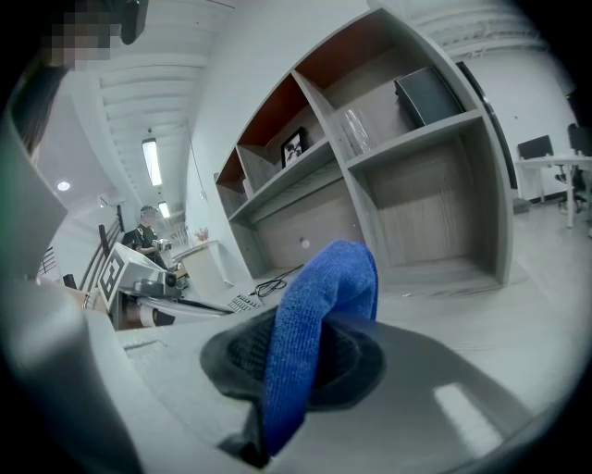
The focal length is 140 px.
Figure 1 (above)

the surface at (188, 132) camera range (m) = 1.40
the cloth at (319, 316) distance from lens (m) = 0.08
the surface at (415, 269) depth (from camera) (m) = 0.28
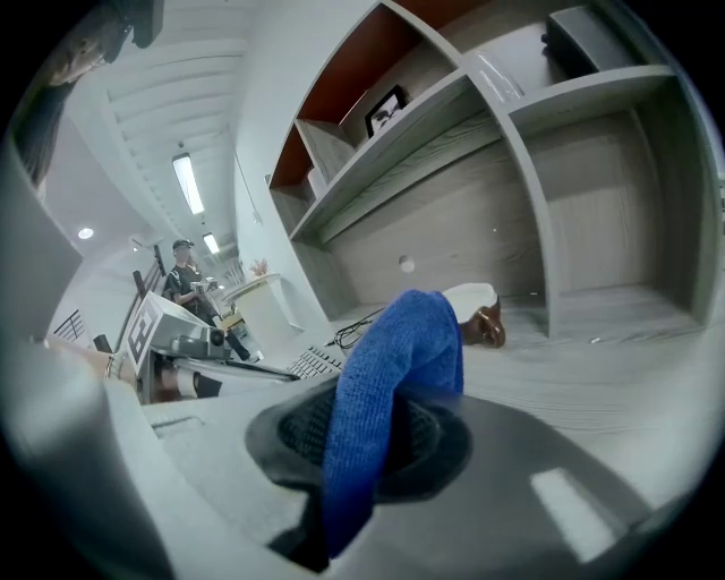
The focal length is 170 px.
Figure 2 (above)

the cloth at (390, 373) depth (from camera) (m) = 0.08
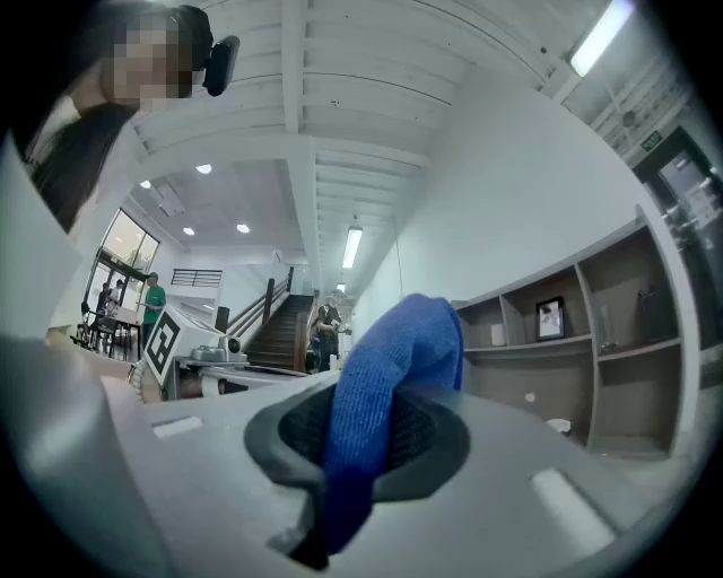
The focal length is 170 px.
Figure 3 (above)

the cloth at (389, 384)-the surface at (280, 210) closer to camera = cloth at (389, 384)
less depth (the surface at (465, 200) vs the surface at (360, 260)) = surface at (465, 200)
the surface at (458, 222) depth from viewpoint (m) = 1.08
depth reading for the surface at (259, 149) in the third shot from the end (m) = 0.49
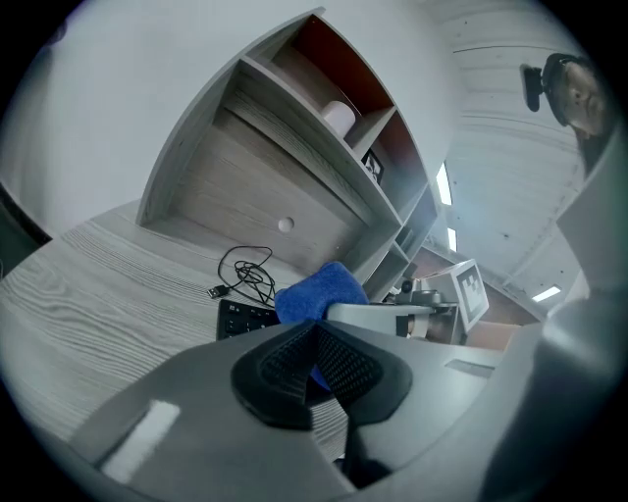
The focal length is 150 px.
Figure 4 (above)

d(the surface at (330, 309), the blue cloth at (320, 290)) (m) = 0.02
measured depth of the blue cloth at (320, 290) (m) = 0.15
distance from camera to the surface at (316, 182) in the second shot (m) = 0.39
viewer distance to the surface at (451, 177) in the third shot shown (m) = 1.11
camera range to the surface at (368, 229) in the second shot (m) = 0.49
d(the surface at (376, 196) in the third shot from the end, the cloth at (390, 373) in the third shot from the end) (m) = 0.41
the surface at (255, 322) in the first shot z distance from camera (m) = 0.07
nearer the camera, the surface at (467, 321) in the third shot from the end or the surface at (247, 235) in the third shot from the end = surface at (467, 321) in the third shot from the end
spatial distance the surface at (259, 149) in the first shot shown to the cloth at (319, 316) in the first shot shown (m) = 0.60
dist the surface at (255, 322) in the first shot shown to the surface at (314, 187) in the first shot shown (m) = 0.42
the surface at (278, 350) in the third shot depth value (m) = 3.33
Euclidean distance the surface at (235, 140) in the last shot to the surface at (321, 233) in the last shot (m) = 0.38
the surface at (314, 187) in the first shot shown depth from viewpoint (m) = 0.43
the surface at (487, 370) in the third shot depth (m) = 0.71
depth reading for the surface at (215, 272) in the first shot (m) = 1.25
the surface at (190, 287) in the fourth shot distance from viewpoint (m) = 0.16
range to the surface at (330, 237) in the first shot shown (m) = 0.48
